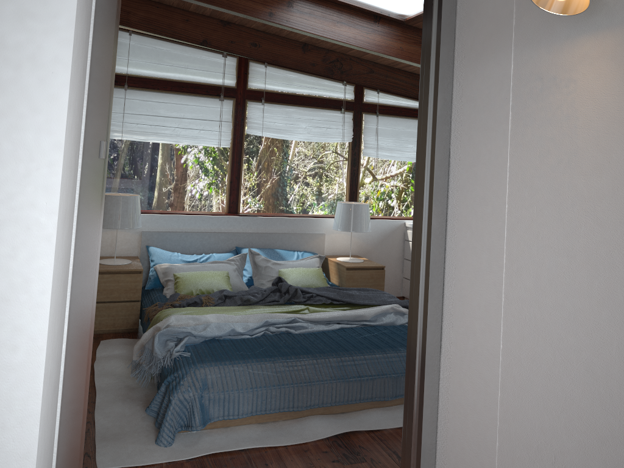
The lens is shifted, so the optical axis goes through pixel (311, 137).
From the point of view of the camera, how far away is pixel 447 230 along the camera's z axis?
1474 millimetres

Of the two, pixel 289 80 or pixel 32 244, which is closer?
pixel 32 244

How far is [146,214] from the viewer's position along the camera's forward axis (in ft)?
16.5

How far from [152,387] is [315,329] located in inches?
43.5

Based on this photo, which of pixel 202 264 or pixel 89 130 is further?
pixel 202 264

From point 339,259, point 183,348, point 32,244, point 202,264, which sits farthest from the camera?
point 339,259

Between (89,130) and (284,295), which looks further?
(284,295)

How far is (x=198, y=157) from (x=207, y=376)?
275cm

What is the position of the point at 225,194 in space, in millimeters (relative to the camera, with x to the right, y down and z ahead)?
(-890, 586, 5452)

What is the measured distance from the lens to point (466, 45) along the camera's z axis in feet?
4.79

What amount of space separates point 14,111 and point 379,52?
420 cm

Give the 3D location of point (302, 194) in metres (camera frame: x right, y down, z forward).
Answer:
(-0.10, 0.62, 5.77)

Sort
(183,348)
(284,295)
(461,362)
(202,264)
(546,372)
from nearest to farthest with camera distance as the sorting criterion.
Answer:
1. (546,372)
2. (461,362)
3. (183,348)
4. (284,295)
5. (202,264)

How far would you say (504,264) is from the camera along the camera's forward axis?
1.26m

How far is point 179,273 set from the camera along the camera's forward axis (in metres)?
4.48

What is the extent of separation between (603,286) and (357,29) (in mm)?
3725

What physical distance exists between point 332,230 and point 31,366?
17.2ft

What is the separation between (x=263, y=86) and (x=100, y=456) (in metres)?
3.74

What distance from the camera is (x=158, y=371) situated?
3.18 meters

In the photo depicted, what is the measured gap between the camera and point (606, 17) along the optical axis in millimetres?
1057

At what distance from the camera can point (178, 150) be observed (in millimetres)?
5292

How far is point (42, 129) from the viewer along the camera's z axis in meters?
0.58

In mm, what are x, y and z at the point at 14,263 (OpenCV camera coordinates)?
(-316, 134, 565)
